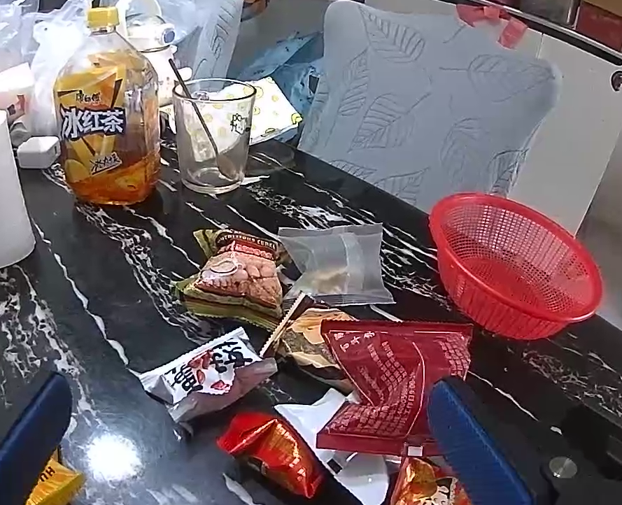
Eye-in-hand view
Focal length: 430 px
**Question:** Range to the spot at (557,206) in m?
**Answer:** 1.515 m

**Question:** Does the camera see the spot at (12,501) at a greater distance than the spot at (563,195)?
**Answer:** No

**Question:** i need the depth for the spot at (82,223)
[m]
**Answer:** 0.373 m

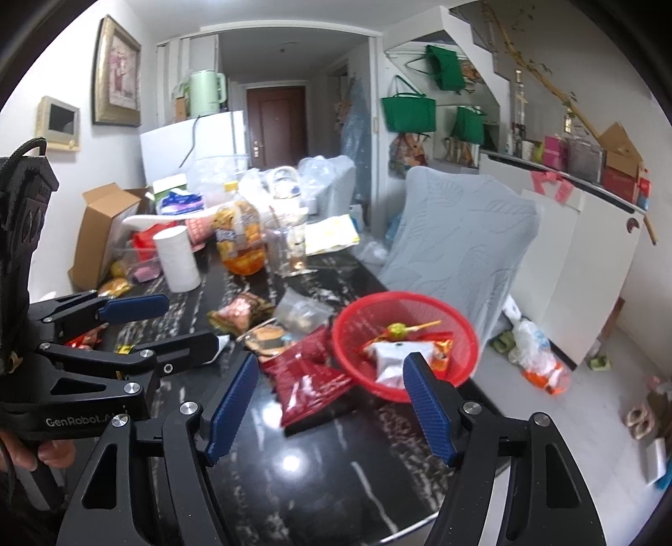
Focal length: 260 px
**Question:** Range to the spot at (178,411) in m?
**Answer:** 0.070 m

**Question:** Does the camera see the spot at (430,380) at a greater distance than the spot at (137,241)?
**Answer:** No

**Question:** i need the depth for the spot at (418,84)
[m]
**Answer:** 1.603 m

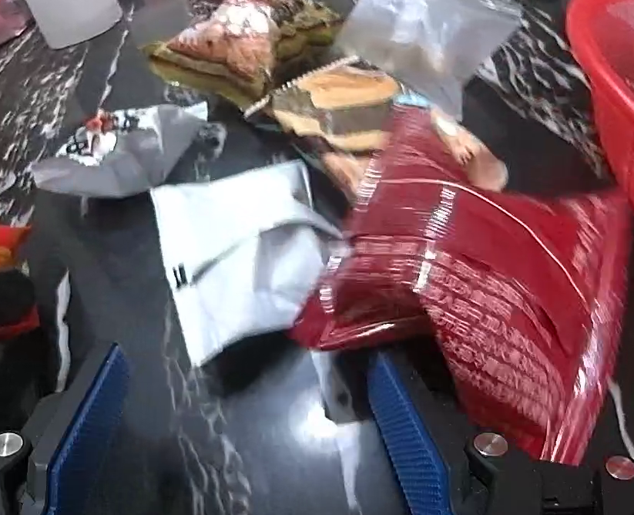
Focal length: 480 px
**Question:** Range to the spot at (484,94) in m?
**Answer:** 0.214 m

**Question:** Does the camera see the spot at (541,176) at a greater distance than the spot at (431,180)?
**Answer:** Yes

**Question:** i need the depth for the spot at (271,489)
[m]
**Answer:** 0.124 m

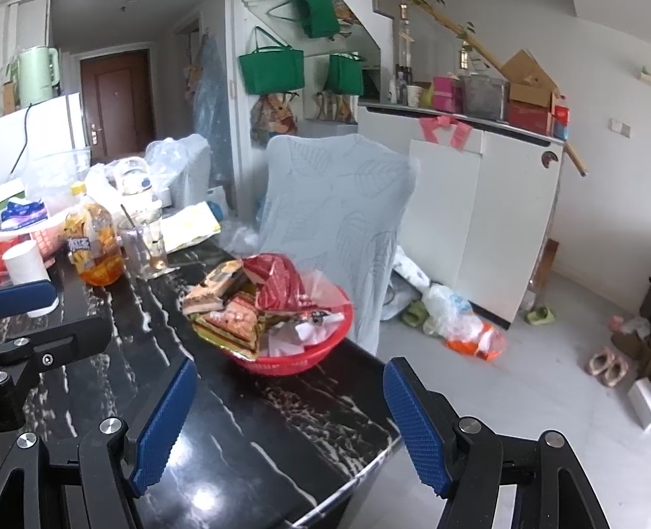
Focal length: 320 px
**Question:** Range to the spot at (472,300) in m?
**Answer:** 1.611 m

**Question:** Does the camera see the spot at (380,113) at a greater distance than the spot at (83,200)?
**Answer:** Yes

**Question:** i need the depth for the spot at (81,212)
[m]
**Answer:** 0.426 m

